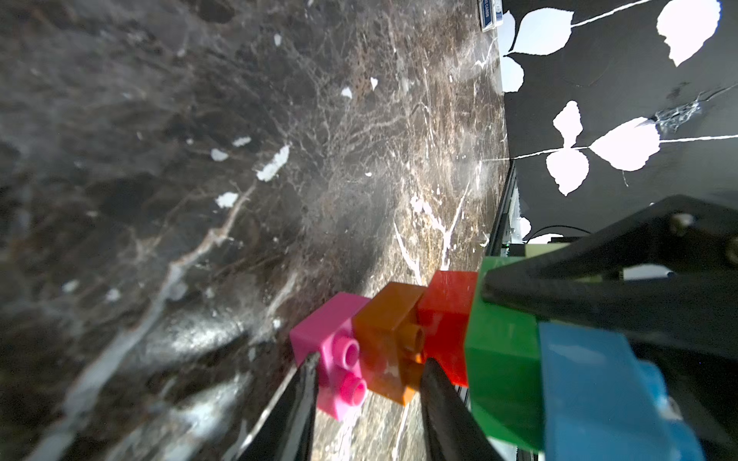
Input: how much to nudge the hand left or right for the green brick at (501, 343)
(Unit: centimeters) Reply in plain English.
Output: The sideways correction needed to align the end effector with the green brick at (501, 343) is 3.9 centimeters right.
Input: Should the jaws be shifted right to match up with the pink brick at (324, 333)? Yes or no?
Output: No.
